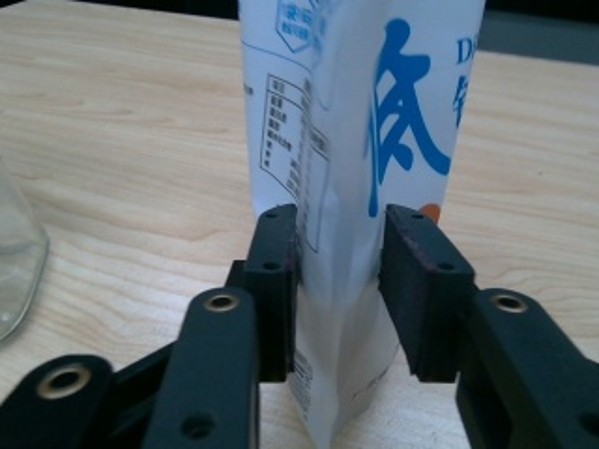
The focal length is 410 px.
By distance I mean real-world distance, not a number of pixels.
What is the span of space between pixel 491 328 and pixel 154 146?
0.266 metres

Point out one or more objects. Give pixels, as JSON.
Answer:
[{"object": "pouch", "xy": [360, 122]}]

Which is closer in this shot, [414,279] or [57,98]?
[414,279]

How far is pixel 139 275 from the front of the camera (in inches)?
7.84

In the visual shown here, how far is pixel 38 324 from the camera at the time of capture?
0.590ft

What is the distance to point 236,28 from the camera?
1.509ft

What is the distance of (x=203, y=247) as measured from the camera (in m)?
0.213

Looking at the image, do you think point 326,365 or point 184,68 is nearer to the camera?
point 326,365

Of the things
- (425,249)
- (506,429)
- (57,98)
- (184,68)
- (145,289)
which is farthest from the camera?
(184,68)

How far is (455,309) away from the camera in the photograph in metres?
0.075

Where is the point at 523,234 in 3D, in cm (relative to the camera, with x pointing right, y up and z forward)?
(12.1, -0.6, 21.7)

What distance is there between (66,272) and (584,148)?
33.2 centimetres

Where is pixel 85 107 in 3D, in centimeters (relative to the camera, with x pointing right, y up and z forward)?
(-17.2, 9.4, 32.8)

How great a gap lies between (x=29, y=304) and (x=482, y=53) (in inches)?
16.92

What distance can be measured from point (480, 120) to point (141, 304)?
0.267 metres

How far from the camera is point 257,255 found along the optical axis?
0.082m

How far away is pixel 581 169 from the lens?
259mm

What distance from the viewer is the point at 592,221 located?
0.734ft
